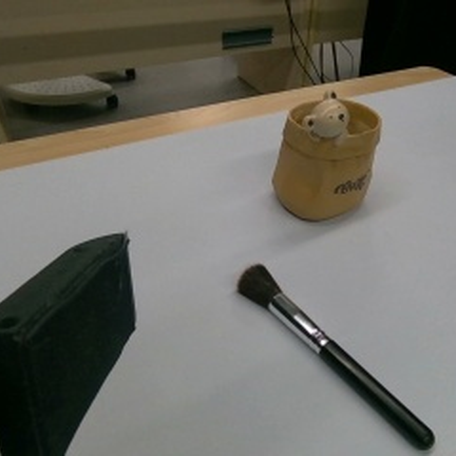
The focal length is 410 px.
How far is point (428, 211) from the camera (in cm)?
36.8
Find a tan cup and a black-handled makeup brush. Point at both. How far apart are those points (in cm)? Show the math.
Tan cup: pixel (323, 170), depth ~ 31.6 cm
Black-handled makeup brush: pixel (259, 287), depth ~ 27.3 cm
Offset in the image plane ~ 9.7 cm
Depth offset = 31.6 - 27.3 = 4.3 cm
Distance = sqrt(offset in the image plane**2 + depth offset**2) = sqrt(9.7**2 + 4.3**2) = 10.6 cm
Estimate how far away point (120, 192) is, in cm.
36.6
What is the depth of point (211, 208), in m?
0.356
